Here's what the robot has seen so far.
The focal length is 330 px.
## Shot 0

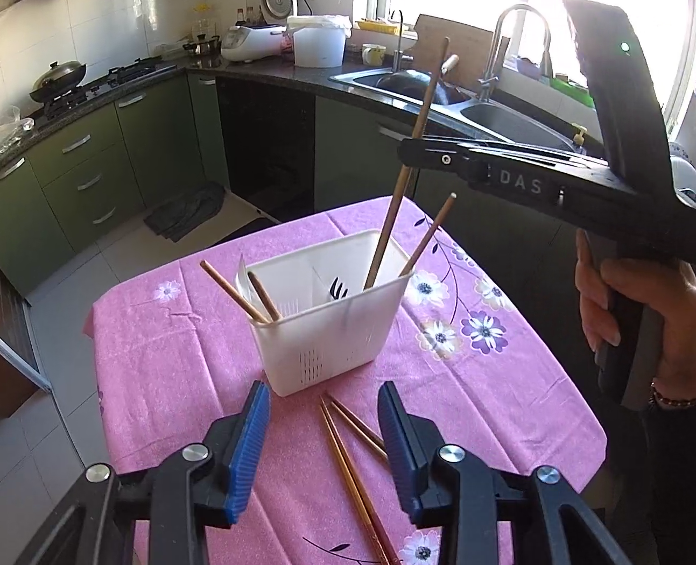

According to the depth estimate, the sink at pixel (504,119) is 96.7 centimeters from the camera.
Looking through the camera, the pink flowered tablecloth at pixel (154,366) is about 35.5 centimeters away.
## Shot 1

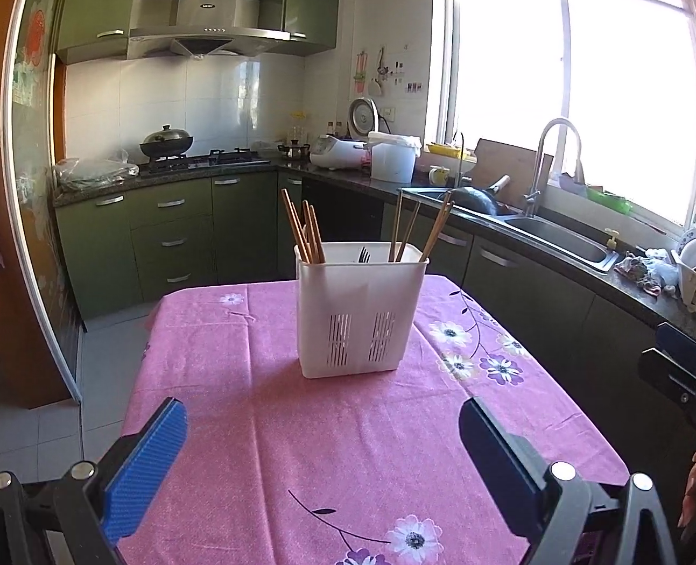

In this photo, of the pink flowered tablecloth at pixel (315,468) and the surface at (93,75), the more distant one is the surface at (93,75).
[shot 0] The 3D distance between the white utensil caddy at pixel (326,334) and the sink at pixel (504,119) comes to 108.7 centimeters.
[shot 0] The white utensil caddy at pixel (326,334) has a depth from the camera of 28.0 centimeters.
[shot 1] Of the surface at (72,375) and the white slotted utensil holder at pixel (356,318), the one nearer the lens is the white slotted utensil holder at pixel (356,318).
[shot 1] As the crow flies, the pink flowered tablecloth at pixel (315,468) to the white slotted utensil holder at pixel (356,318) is 16.8 centimeters.
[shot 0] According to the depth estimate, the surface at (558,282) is 74.7 centimeters from the camera.
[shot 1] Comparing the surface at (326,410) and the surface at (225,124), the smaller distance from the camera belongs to the surface at (326,410).
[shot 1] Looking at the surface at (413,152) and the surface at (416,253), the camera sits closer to the surface at (416,253).
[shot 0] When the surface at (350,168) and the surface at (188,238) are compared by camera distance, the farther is the surface at (188,238).
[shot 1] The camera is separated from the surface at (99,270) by 139.6 centimeters.
